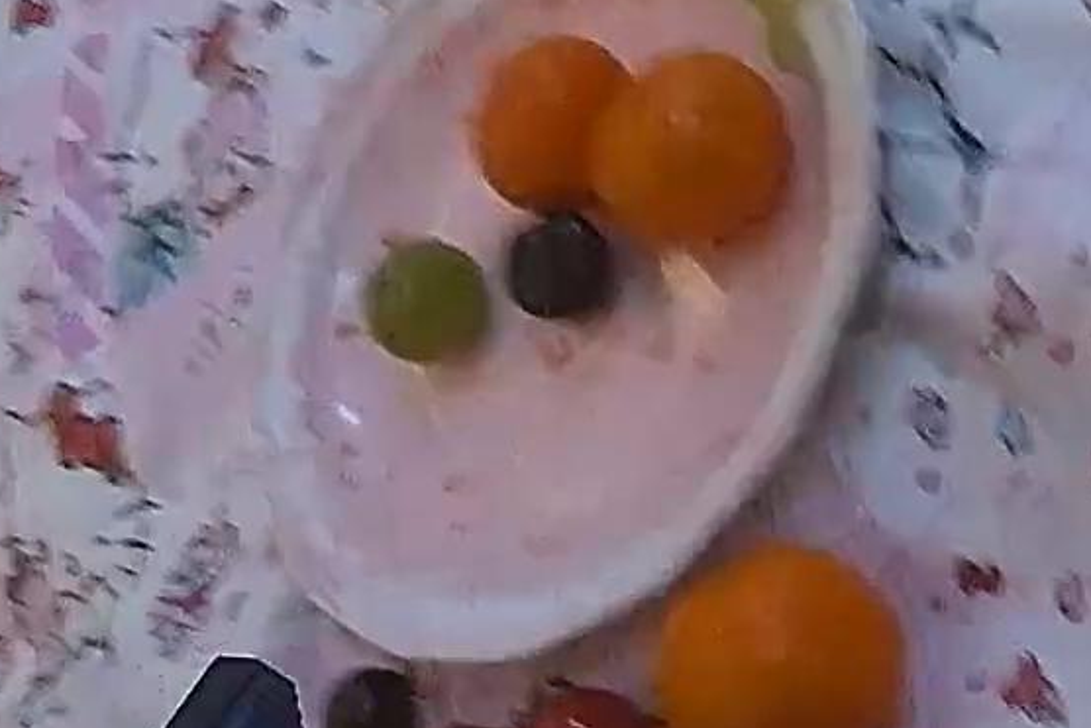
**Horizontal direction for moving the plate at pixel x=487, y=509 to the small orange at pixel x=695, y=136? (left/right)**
right

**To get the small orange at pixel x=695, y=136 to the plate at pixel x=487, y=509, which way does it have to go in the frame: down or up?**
down

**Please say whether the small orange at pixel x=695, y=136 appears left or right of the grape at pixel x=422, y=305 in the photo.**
right

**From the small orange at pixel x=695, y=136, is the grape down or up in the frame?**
down

